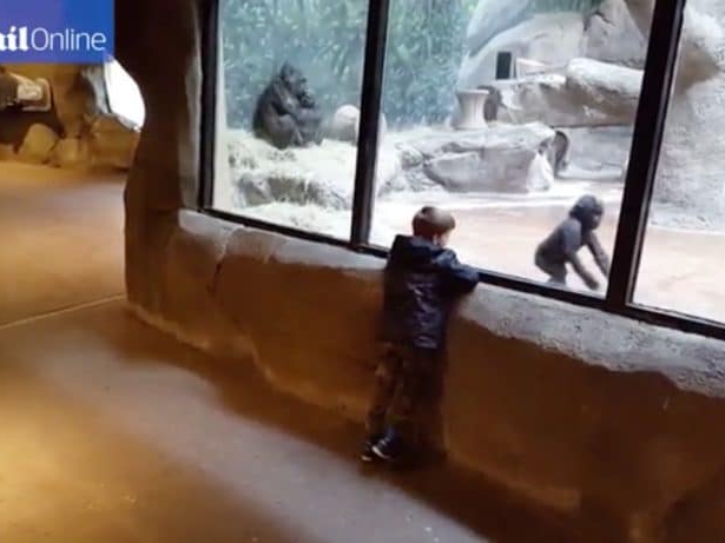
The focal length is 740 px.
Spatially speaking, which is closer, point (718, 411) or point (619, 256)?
point (718, 411)

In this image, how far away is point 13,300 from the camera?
4.05 meters

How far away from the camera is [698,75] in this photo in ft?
7.96

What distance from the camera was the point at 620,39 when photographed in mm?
2350

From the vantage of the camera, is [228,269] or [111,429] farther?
[228,269]

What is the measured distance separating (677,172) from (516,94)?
2.45 feet

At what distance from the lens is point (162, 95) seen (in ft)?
11.3

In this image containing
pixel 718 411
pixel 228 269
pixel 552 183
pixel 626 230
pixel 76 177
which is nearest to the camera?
pixel 718 411

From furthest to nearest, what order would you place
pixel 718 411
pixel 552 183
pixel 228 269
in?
1. pixel 228 269
2. pixel 552 183
3. pixel 718 411

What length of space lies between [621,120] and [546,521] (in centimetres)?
123

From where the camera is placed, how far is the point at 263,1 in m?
3.31

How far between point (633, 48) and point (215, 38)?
77.8 inches

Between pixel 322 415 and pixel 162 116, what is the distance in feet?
5.41

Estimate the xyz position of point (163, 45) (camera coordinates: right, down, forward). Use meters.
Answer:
(-0.91, -1.03, 3.38)

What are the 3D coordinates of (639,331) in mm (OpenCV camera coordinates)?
(765, 166, 2019)

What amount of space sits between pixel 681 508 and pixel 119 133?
28.4 feet

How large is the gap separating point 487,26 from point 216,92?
1340 mm

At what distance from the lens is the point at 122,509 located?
2.14m

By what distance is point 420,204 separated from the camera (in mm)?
2813

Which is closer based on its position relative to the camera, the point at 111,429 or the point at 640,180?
the point at 640,180

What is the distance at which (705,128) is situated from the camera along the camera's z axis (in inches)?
108

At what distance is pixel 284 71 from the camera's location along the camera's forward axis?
10.9 ft

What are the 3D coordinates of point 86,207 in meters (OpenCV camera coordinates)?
(-2.49, -0.58, 6.70)
